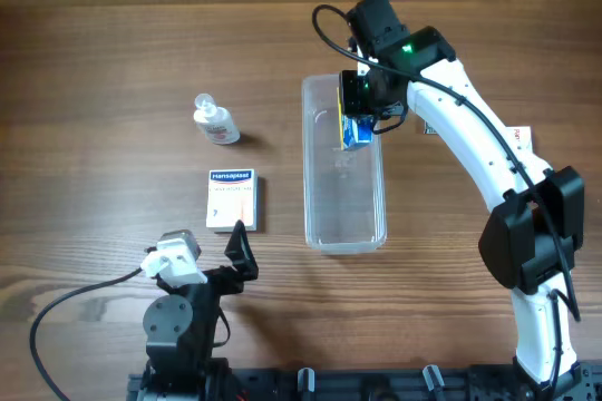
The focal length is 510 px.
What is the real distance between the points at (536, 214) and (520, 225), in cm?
7.8
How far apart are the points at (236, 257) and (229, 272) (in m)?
0.022
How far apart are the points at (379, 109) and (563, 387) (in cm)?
45.9
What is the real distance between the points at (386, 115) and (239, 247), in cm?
29.6
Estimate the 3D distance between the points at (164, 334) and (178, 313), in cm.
2.8
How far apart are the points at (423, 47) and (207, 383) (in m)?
0.474
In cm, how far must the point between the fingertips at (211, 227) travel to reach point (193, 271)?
8.9
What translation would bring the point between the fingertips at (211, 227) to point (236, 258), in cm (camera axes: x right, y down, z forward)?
5.5, 3.9, -6.7
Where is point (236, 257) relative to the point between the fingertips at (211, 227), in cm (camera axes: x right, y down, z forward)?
5.5, 3.8, -7.0
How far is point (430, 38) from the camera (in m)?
0.582
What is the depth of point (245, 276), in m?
0.733
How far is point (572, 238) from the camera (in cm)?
53.4
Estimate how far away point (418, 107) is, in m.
0.584
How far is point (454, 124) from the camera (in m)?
0.536
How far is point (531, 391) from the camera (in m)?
0.692
